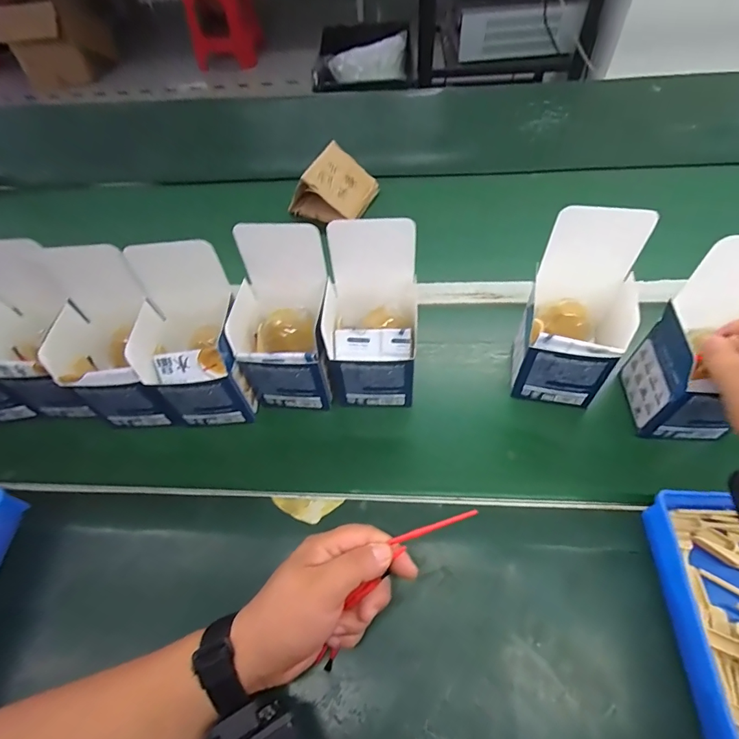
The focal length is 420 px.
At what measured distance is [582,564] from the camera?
364mm

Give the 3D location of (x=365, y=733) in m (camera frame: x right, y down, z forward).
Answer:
(-0.003, 0.271, 0.314)

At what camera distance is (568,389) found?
17.17 inches

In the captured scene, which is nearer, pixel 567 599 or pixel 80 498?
pixel 567 599

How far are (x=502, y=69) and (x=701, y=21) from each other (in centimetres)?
70.4

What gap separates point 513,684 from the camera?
1.070 feet

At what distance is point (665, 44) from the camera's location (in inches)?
63.02

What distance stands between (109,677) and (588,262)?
20.22 inches

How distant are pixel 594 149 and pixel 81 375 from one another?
860mm

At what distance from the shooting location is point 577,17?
1.649 meters

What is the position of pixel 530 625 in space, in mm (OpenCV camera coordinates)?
(131, 209, 343)

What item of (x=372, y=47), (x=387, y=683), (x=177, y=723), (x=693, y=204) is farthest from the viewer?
(x=372, y=47)

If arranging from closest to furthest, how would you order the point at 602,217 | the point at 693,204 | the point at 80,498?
the point at 602,217, the point at 80,498, the point at 693,204

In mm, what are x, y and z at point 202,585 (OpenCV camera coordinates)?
(-160, 207, 404)

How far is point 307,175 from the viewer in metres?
0.622

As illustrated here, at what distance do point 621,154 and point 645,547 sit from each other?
68.1 cm

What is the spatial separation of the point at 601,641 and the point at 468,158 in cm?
72.9

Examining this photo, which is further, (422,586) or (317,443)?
(317,443)

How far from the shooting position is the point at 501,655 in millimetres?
336

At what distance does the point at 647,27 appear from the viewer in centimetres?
156.1

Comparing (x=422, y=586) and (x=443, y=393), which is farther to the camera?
(x=443, y=393)

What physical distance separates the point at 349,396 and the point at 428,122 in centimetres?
61.4

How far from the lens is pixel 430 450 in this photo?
1.595ft
